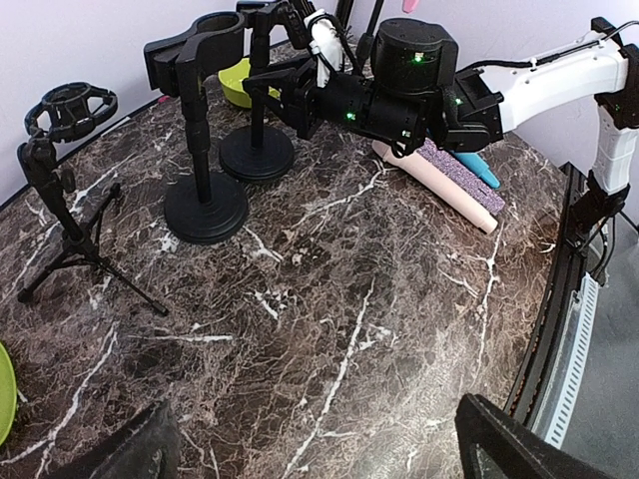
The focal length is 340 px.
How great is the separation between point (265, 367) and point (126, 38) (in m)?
0.509

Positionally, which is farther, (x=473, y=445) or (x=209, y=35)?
(x=209, y=35)

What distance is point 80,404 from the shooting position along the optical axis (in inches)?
10.87

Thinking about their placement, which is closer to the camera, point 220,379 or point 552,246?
point 220,379

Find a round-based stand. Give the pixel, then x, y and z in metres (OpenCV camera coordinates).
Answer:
[204,160], at (-0.113, -0.086, 0.345)

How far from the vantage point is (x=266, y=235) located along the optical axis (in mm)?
424

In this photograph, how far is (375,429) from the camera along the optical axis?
32.3 cm

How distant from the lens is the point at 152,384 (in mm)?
307

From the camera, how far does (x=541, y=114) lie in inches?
26.23

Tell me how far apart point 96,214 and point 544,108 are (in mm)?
519

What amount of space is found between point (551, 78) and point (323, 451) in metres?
0.449

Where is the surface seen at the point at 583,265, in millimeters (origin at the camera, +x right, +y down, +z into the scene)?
(517, 47, 507)

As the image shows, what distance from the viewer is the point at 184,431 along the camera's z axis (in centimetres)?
29.0

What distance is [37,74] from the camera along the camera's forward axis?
12.79 inches

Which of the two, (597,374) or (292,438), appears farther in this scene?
(597,374)

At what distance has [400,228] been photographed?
46.8 centimetres

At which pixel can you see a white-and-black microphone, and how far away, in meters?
(320, 39), 0.285 meters

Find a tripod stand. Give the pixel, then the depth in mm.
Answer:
[59, 190], 242 mm

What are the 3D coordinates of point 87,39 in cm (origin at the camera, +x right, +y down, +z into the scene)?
(-31.9, -28.7, 35.7)

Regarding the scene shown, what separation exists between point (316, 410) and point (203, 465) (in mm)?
130
